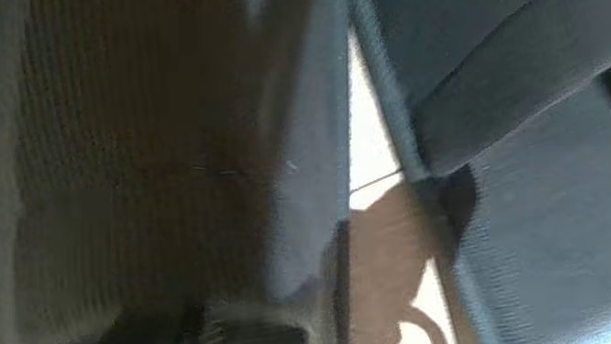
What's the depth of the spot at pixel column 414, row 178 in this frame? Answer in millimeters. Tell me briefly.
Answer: About 189 mm.
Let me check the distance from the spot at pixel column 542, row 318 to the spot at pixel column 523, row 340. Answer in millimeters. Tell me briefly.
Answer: Straight line: 10 mm.
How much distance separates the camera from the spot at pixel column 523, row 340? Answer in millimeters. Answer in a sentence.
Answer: It's 175 mm away.
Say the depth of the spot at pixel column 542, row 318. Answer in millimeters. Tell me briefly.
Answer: Estimated at 177 mm.
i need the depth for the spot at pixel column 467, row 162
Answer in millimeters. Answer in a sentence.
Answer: It's 178 mm away.
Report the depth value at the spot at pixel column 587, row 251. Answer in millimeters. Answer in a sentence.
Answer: I'd say 185 mm.
